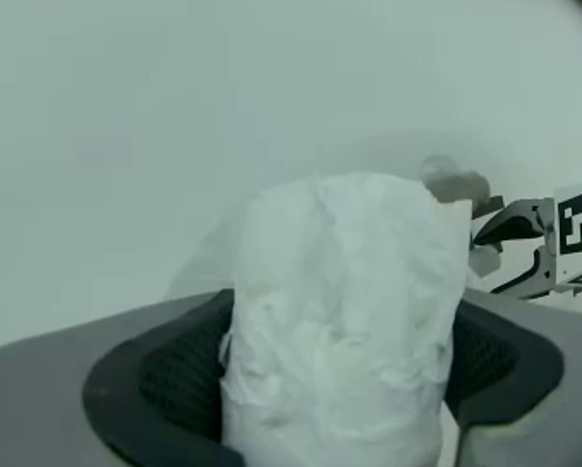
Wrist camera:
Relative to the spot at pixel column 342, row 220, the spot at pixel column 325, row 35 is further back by 27.2 centimeters.
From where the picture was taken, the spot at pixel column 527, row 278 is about 22.9 centimeters away.
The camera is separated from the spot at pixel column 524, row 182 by 44.7 centimeters.
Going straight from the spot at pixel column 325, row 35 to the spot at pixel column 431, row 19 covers 32.1 centimeters.
